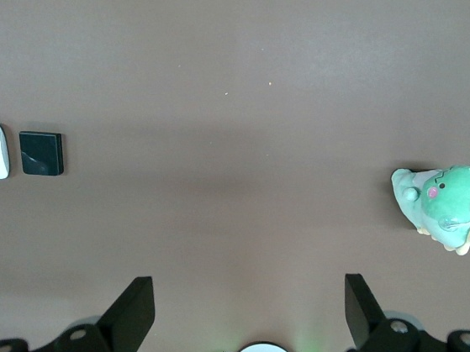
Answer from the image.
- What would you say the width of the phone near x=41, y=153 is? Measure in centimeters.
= 7.7
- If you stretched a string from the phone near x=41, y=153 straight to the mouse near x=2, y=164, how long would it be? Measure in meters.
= 0.086
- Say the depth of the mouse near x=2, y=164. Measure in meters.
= 0.632
